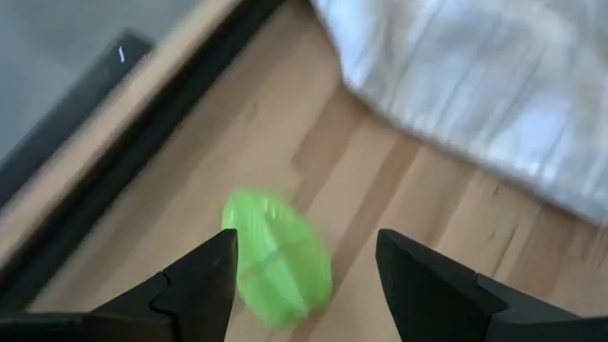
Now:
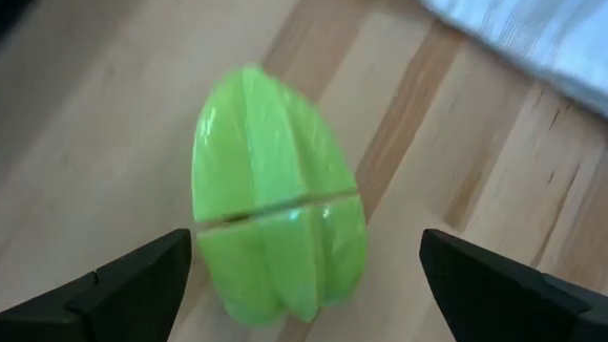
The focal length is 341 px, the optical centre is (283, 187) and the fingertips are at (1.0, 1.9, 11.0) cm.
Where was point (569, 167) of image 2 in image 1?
[508, 228]
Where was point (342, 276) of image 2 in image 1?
[319, 291]
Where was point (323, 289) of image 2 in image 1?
[309, 299]
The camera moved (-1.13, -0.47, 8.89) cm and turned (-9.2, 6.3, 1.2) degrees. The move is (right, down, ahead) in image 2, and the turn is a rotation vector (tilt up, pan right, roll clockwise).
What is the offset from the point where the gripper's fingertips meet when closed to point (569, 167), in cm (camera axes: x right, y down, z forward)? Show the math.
Match in image 1: (508, 228)
Lens distortion: small
With the camera's turn undone = (508, 228) rotated by (9.2, -6.3, -1.2) degrees = (457, 168)
Shift in x = 457 − 569 = -112 px
Pixels from centre = 457 − 283 = 174 px
Depth = (focal length × move right − pixels from centre × move ahead) ÷ shift = (341 × (-1.13) − 174 × 8.89) ÷ (-112) = (-385.33 − 1546.86) ÷ (-112) = -1932.19 ÷ (-112) = 17.3 cm
Right of the camera ≈ 14.7 cm
Down from the camera ≈ -1.0 cm
From the fingertips = (right, down, depth) − fingertips = (14.7, -1.0, 17.3) − (1.0, 1.9, 11.0) = (13.7, -2.9, 6.3) cm
Is that point where the fingertips would close? no
